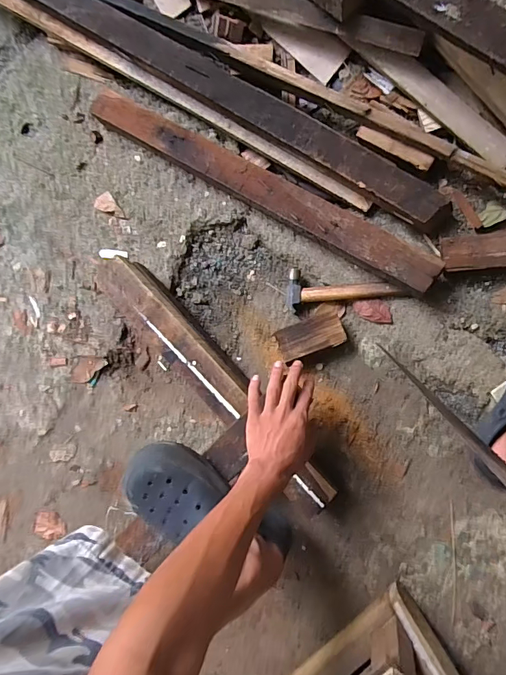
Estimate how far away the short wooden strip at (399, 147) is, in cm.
71.2
